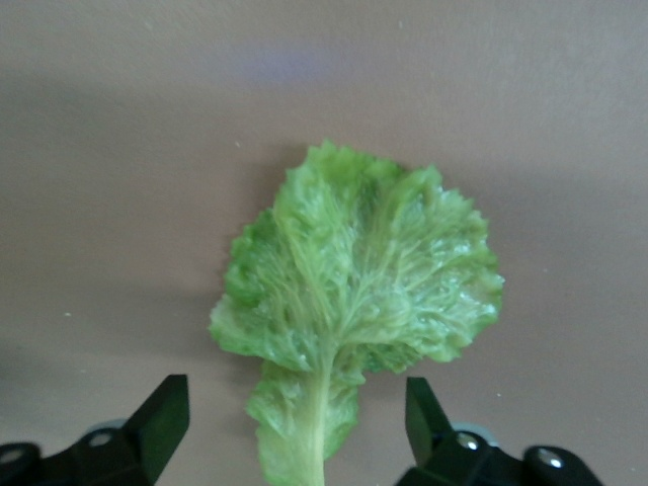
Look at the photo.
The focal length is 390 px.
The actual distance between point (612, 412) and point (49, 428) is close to 31 centimetres.
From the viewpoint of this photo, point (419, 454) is 13 centimetres away.
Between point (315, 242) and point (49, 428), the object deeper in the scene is point (49, 428).
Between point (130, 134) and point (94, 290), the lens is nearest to point (130, 134).
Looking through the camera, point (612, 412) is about 22 centimetres away.
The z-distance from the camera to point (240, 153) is 16 centimetres.
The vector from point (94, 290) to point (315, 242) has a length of 11 centimetres.
